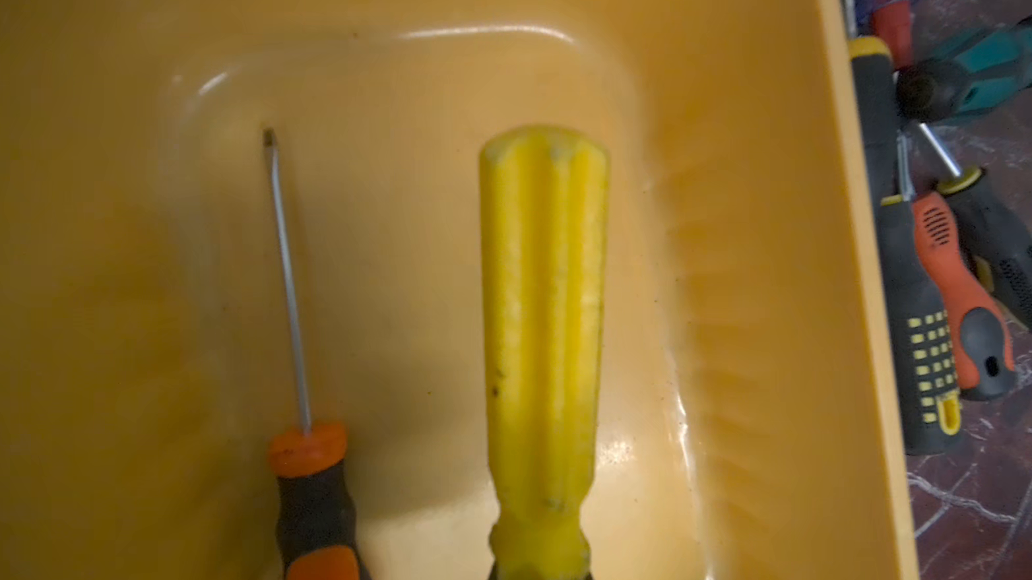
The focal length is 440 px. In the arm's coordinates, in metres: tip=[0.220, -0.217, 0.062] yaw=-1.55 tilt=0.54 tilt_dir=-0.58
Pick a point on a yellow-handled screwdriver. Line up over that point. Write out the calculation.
Yellow-handled screwdriver: pixel (542, 352)
Where the gripper would land: (489, 468)
Offset right in the picture ≈ -0.010 m (measured in the arm's xy plane; from this camera angle, the point appears right of the landing spot)
Offset up in the picture ≈ 0.045 m
Picture right, in the arm's axes = (cos(yaw), sin(yaw)) = (cos(-1.55), sin(-1.55)) = (0.021, -1.000)
Picture up, in the arm's axes = (-sin(yaw), cos(yaw)) = (1.000, 0.021)
Move = offset right * picture right + offset up * picture up = -0.010 * (0.021, -1.000) + 0.045 * (1.000, 0.021) = (0.045, 0.011) m
Target = tip + move = (0.220, -0.217) + (0.045, 0.011) = (0.265, -0.206) m
Length of the move = sqrt(0.045^2 + 0.011^2) = 0.046 m
Already lined up (within 0.02 m)? 0.046 >= 0.02, so no
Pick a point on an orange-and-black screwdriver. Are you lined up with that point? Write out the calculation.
Orange-and-black screwdriver: pixel (315, 524)
Where the gripper would land: (489, 468)
Offset right in the picture ≈ -0.047 m
Offset up in the picture ≈ -0.002 m
Picture right, in the arm's axes = (cos(yaw), sin(yaw)) = (cos(-1.55), sin(-1.55)) = (0.021, -1.000)
Picture up, in the arm's axes = (-sin(yaw), cos(yaw)) = (1.000, 0.021)
Move = offset right * picture right + offset up * picture up = -0.047 * (0.021, -1.000) + (-0.002) * (1.000, 0.021) = (-0.003, 0.047) m
Target = tip + move = (0.220, -0.217) + (-0.003, 0.047) = (0.217, -0.170) m
Length of the move = sqrt((-0.003)^2 + 0.047^2) = 0.047 m
Lined up (within 0.02 m)? 0.047 >= 0.02, so no
